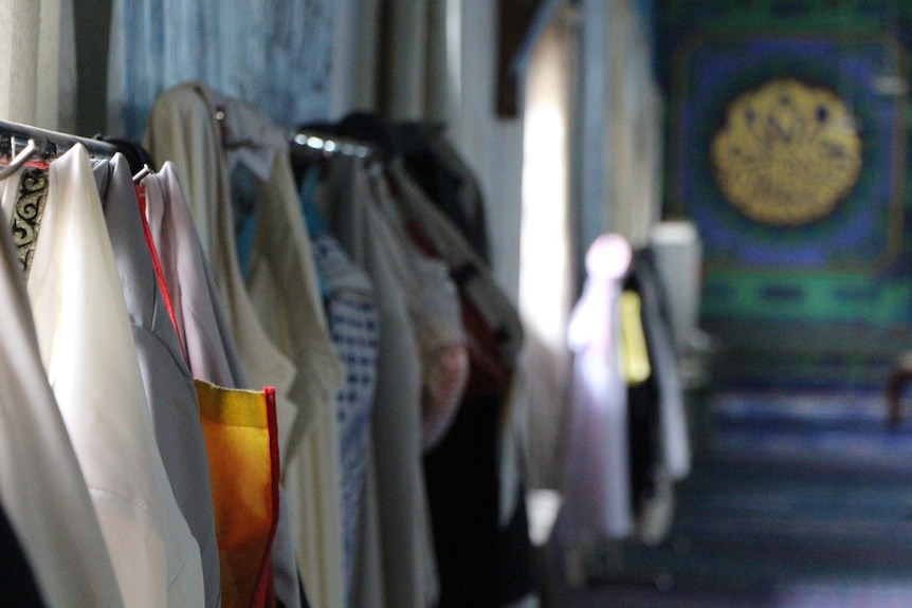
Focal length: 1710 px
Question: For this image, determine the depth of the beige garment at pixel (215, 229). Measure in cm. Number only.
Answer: 291

